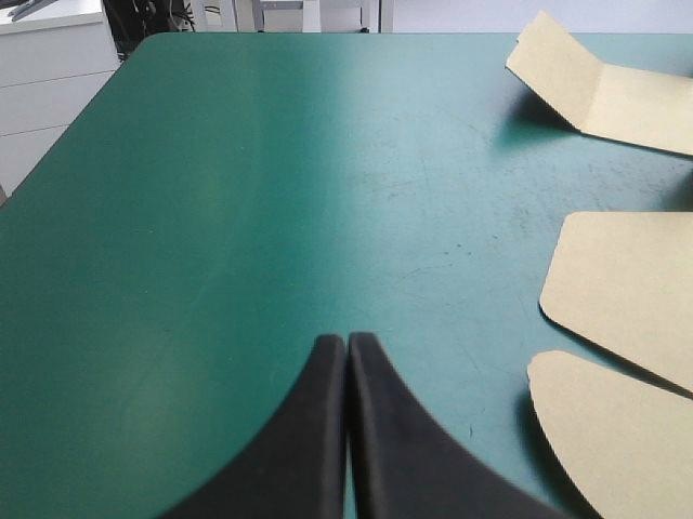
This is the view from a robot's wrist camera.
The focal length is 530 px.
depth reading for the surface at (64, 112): 154.3 centimeters
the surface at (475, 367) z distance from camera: 31.6 centimeters
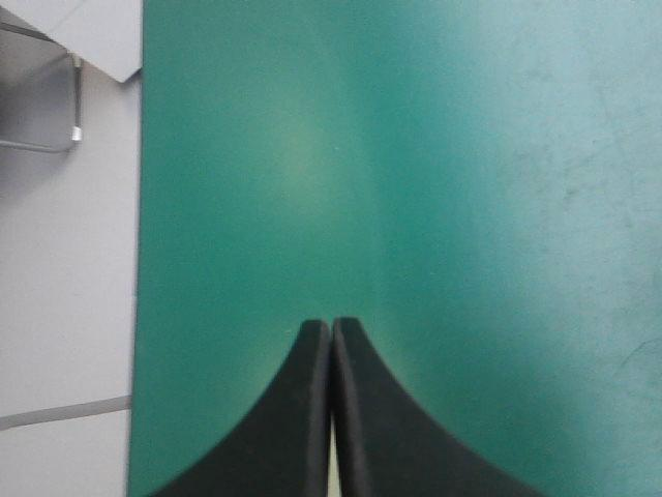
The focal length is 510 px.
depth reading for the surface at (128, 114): 172.8 centimeters
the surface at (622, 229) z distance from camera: 28.9 centimeters
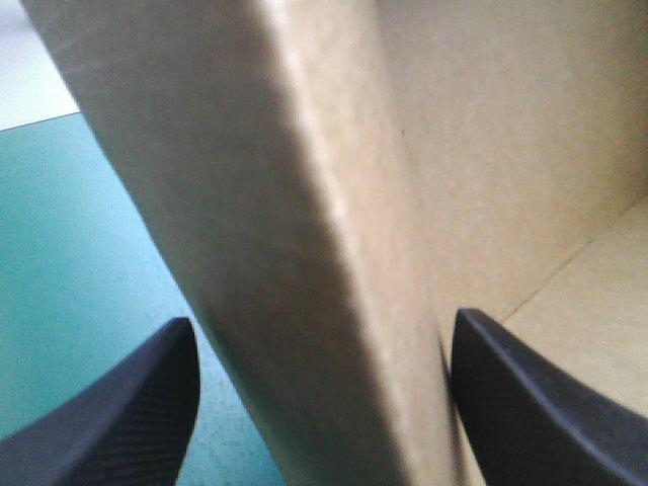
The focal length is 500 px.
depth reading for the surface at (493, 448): 9.6 centimeters
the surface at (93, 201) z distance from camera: 49.2 centimeters
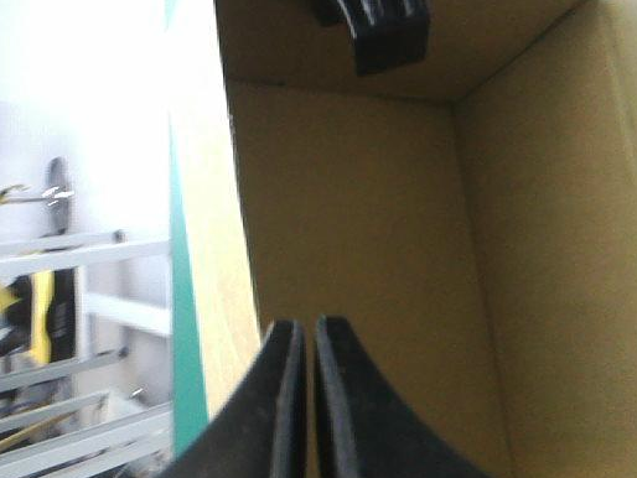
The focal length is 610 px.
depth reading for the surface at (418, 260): 29.8 centimeters
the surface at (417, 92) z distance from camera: 29.9 centimeters
